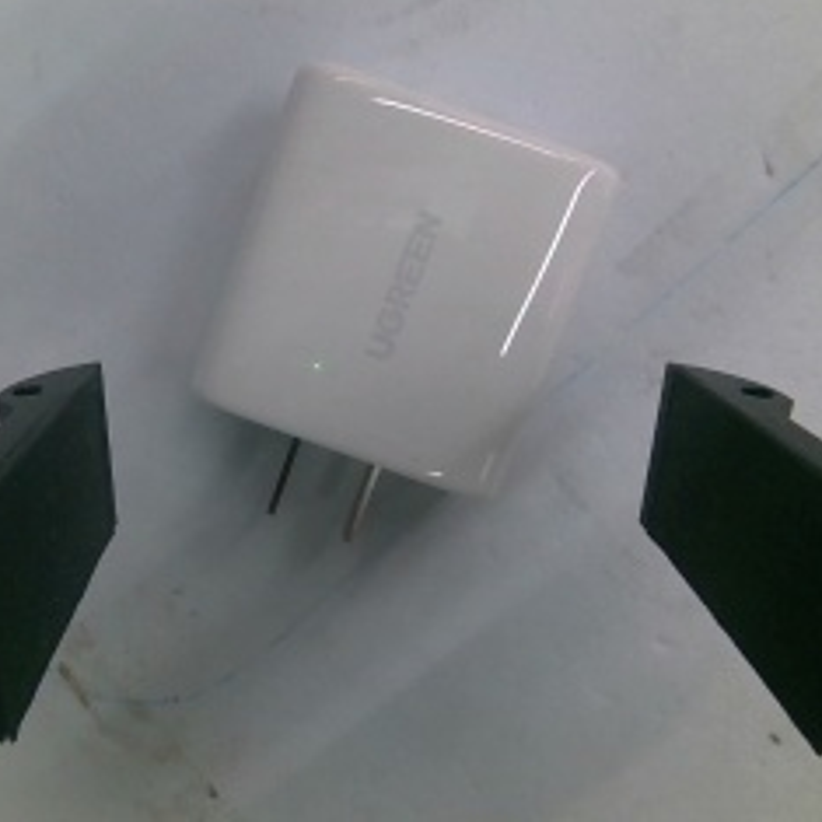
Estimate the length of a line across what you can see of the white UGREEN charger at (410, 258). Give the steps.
Physical size ≈ 4.8 cm
Opposite edges: (343, 453), (461, 113)
Size in the image = √((461 − 343)² + (453 − 113)²) = 360 px
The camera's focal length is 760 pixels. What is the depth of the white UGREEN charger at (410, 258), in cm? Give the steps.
Distance from the camera = focal length × physical size / size in the image = 760 × 4.8 / 360 = 10.1 cm
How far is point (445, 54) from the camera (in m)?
0.121
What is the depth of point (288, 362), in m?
0.103
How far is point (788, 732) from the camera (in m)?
0.136
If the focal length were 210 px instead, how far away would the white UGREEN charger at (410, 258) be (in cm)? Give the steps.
Distance from the camera = focal length × physical size / size in the image = 210 × 4.8 / 360 = 2.8 cm
